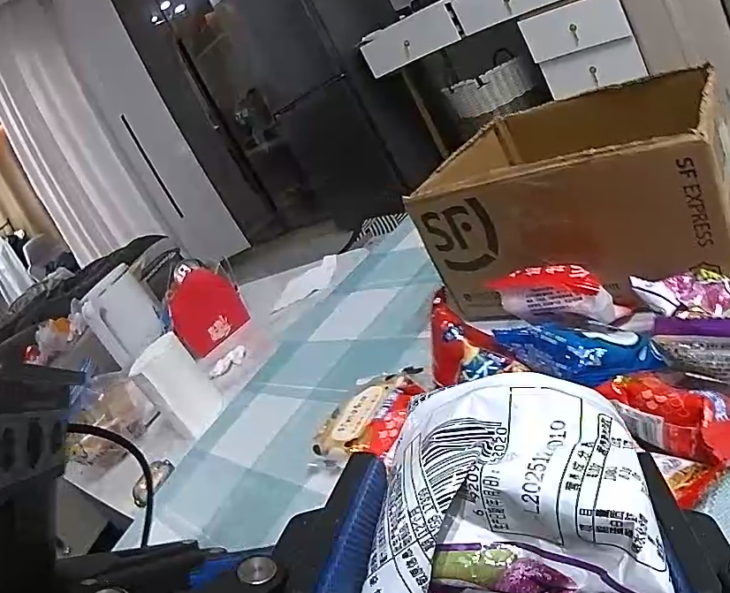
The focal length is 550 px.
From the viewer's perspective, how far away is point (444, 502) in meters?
0.09

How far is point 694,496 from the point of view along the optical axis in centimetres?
17.0

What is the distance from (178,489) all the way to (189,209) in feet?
11.37

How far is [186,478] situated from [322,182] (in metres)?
2.45

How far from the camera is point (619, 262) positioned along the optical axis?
1.009 ft

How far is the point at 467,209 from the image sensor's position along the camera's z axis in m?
0.36

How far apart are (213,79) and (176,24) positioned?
0.44 meters

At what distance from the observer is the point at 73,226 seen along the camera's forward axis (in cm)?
358.4

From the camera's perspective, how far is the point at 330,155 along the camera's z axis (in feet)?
8.70

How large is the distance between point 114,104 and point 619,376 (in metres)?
4.03

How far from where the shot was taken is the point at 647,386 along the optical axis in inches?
8.07

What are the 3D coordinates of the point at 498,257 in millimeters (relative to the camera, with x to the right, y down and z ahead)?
(92, -27, 368)

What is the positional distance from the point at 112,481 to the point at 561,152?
840 millimetres

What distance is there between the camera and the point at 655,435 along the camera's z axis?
0.640 ft

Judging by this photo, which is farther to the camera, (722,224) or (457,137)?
(457,137)

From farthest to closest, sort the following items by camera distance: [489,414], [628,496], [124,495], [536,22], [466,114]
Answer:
[466,114] → [536,22] → [124,495] → [489,414] → [628,496]

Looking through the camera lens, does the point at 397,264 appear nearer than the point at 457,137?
Yes

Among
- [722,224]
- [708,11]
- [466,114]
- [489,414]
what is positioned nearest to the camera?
[489,414]

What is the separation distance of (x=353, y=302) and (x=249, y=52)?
234.4 centimetres

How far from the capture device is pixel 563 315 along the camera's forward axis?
0.30 metres

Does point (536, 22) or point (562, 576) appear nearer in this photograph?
point (562, 576)

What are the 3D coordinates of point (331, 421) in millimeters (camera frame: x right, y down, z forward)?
(-25, 88, 379)

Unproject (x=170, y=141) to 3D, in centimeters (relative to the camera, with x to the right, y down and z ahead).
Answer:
(-133.7, -101.3, 335.8)
